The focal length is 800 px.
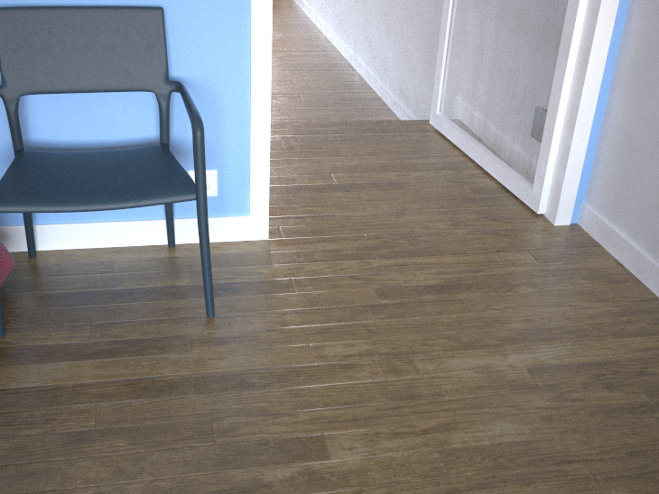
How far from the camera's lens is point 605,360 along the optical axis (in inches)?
74.8

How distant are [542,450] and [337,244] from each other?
961mm

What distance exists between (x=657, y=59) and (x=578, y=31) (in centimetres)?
28

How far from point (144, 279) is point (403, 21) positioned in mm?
2654

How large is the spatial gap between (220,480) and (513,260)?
3.95 ft

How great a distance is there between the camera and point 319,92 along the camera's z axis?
187 inches

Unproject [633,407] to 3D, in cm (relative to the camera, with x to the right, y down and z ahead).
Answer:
(66, 35, 174)

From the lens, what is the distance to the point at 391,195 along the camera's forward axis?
2716 millimetres

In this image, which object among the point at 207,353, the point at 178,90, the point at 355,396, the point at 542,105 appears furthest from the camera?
the point at 542,105

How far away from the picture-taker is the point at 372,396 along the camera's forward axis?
1727 mm

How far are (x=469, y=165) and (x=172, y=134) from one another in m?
1.26

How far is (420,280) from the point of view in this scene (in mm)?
2197

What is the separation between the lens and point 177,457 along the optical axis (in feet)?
5.00

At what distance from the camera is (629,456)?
5.24 feet

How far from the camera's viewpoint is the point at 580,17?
7.67 ft

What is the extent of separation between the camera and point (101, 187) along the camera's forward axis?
1832 mm

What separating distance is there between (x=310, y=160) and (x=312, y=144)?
0.17 meters

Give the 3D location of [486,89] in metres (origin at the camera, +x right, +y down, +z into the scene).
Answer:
(0.57, -0.57, 2.92)

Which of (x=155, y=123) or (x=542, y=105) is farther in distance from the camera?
(x=542, y=105)

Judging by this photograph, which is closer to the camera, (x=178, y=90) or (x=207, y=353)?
(x=207, y=353)

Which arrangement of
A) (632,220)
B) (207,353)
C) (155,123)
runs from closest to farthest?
(207,353) < (155,123) < (632,220)

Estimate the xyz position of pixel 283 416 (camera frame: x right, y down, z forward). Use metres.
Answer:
(-0.09, 0.35, 1.65)

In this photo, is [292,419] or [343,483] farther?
[292,419]
